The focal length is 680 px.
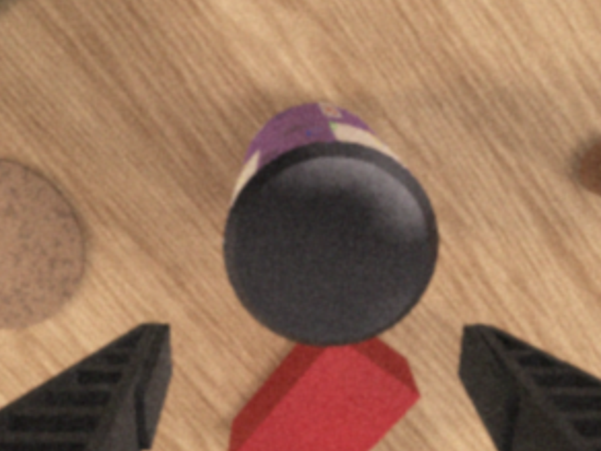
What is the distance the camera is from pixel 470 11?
30.5 centimetres

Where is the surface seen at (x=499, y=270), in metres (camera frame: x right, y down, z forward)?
(0.096, 0.023, 0.337)

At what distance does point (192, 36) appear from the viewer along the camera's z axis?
0.304 m

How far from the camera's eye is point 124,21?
302 mm

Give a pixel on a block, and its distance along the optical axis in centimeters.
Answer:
(324, 406), 31.0 centimeters

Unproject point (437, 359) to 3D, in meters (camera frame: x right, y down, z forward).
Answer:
(0.070, 0.069, 0.349)

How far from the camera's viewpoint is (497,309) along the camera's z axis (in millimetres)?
343

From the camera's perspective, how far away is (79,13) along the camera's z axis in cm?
30.0

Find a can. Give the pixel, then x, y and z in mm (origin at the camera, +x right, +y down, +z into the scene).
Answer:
(328, 229), at (8, 2, 202)

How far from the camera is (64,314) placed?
1.107 feet

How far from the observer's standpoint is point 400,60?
310 mm

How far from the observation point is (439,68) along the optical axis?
12.25 inches
